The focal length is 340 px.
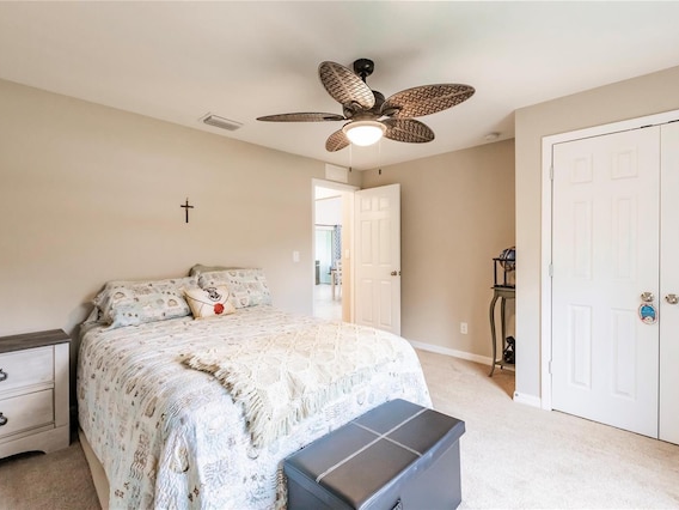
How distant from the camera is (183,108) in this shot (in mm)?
2776

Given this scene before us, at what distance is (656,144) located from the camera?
2.15 m

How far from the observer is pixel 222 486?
4.06ft

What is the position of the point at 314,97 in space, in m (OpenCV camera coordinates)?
(-0.18, -1.17, 2.52)

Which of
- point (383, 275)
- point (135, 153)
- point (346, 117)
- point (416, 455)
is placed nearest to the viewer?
point (416, 455)

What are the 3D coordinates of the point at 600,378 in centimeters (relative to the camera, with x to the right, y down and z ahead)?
(191, 90, 239)

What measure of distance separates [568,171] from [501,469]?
6.98 ft

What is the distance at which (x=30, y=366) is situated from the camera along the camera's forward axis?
2160 millimetres

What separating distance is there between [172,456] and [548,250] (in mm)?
2752

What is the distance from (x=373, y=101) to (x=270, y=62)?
767 millimetres

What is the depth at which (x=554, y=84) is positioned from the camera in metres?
2.32

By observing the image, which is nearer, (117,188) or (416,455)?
(416,455)

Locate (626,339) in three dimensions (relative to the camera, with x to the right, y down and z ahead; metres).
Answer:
(2.02, 0.59, 2.28)

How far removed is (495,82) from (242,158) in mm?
2465

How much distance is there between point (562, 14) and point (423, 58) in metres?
0.70

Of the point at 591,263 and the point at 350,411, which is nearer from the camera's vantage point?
the point at 350,411

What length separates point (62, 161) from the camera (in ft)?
8.43

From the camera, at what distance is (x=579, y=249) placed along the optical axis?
8.10ft

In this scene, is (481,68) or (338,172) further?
(338,172)

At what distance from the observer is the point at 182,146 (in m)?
3.16

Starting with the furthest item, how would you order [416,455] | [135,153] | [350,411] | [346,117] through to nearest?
[135,153]
[346,117]
[350,411]
[416,455]

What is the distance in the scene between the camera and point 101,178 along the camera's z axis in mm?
2733

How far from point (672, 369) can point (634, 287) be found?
21.7 inches
